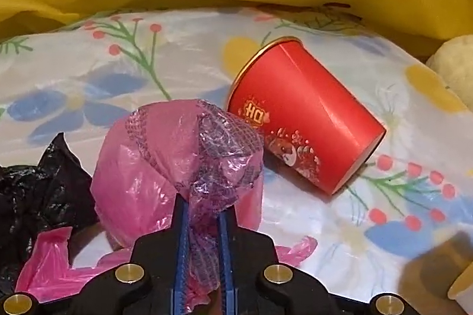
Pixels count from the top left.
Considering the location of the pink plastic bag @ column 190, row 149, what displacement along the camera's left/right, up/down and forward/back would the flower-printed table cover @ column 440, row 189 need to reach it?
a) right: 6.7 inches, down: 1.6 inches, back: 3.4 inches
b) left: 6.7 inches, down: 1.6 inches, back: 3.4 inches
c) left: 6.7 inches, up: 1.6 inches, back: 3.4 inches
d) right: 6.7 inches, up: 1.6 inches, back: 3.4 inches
c
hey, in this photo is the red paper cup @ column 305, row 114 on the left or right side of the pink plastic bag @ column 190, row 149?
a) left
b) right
b
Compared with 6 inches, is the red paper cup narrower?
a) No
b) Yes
b
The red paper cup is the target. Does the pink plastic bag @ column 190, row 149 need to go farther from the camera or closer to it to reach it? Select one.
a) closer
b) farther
b
